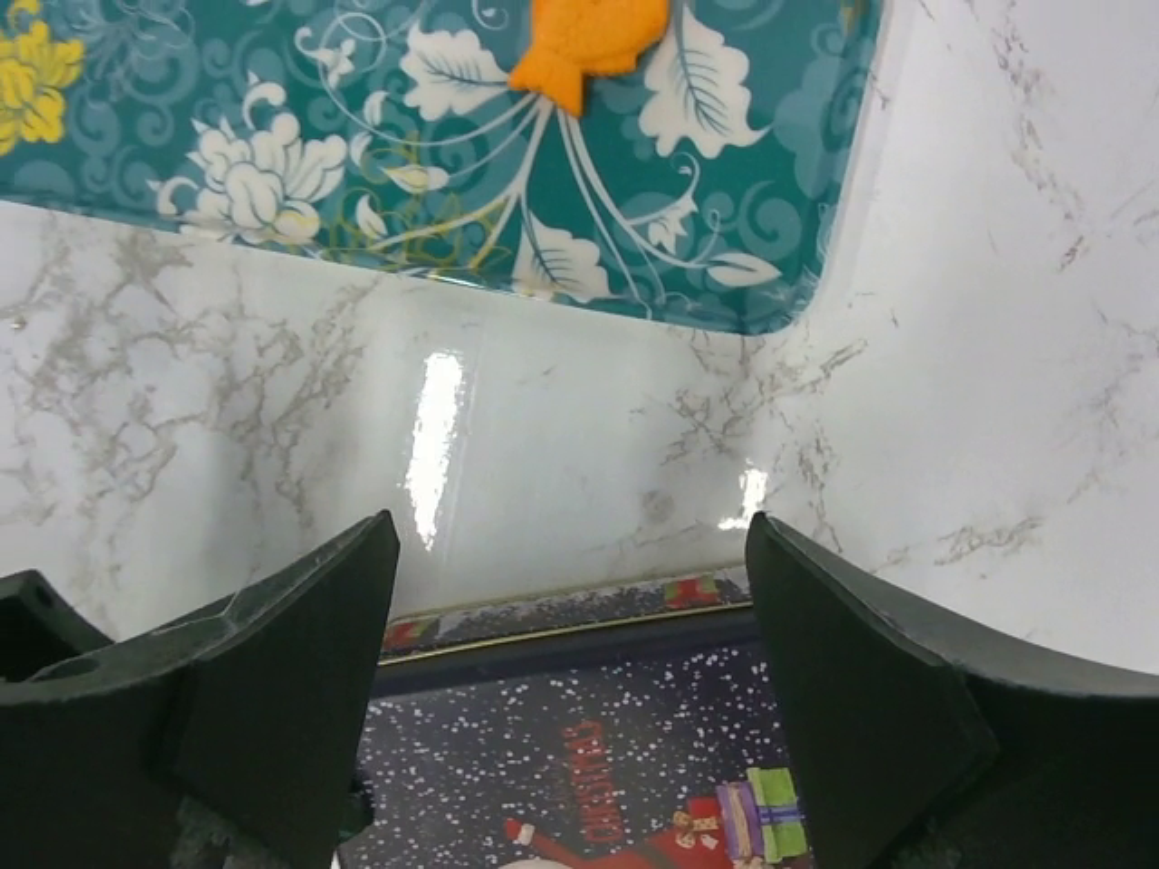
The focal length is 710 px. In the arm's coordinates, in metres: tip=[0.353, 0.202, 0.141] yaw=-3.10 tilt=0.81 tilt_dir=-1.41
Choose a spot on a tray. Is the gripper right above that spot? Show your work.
Tray: at (339, 131)
Spot straight below the gripper: (612, 468)
Error right in the picture ≈ -0.105 m
Error up in the picture ≈ 0.131 m
Picture right, in the arm's axes = (cos(yaw), sin(yaw)) = (cos(-3.10), sin(-3.10)) = (-0.999, -0.042)
Picture up, in the arm's axes = (-sin(yaw), cos(yaw)) = (0.042, -0.999)
Move = error right * picture right + error up * picture up = -0.105 * (-0.999, -0.042) + 0.131 * (0.042, -0.999) = (0.110, -0.126) m
New position = tip + move = (0.353, 0.202) + (0.110, -0.126) = (0.463, 0.076) m
Length of the move = sqrt(0.110^2 + (-0.126)^2) = 0.167 m
Lined up (within 0.02 m)? 0.167 >= 0.02, so no
